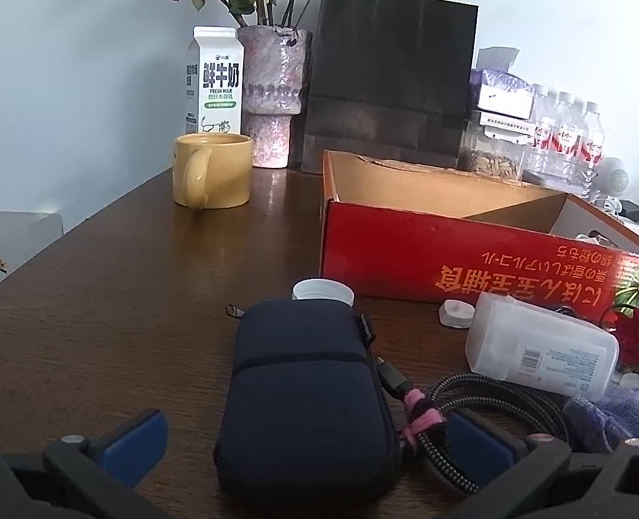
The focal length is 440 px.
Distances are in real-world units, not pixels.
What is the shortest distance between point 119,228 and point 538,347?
0.39 meters

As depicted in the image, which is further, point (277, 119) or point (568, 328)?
point (277, 119)

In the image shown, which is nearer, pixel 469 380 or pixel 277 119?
pixel 469 380

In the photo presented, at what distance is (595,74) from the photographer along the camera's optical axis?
27.53 inches

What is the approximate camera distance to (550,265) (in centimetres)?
30.8

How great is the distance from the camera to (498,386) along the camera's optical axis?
0.22 m

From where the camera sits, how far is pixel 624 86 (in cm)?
69.8

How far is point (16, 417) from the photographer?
0.566 feet

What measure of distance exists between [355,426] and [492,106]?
24.28 inches

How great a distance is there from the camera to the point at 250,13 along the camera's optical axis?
616 millimetres

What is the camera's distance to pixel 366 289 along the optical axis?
1.043 ft

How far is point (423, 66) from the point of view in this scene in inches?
25.27

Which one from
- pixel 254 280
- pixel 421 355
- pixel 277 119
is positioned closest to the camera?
pixel 421 355

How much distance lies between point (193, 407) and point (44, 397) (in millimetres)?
84

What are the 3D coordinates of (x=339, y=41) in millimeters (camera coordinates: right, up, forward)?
(34, 350, 640)

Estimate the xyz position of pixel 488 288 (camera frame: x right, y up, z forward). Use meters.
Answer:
(0.129, -0.020, 0.317)

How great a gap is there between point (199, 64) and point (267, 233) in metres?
0.33
